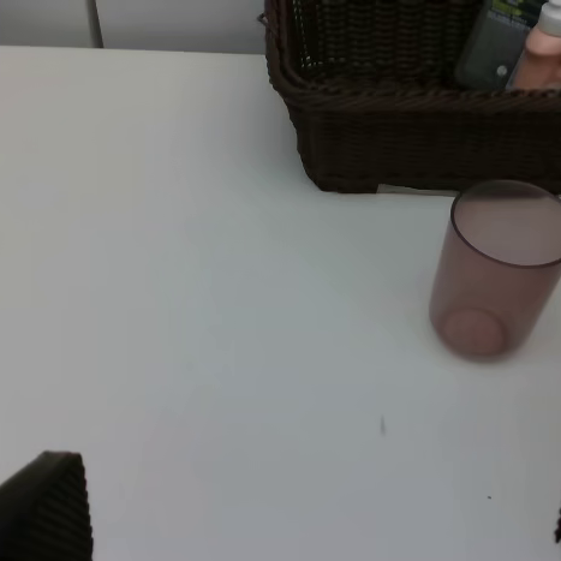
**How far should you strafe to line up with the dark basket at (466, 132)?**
Right by 10.5 cm

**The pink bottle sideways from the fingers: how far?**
Right by 16.2 cm

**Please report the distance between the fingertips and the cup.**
27.5 cm

